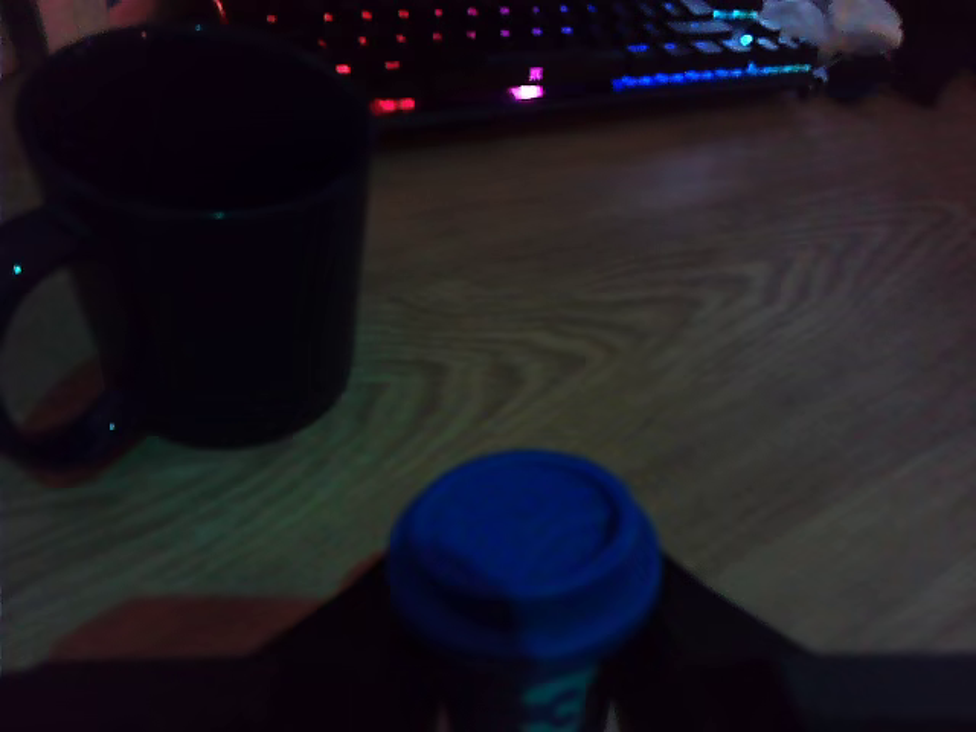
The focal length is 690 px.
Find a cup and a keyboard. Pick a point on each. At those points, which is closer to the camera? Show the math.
Cup: at (523, 563), depth: about 8.2 cm
Keyboard: at (432, 61), depth: about 32.0 cm
Compare the depths: 8.2 < 32.0
Answer: cup
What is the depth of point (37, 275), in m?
0.148
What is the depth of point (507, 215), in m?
0.321
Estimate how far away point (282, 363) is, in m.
0.197
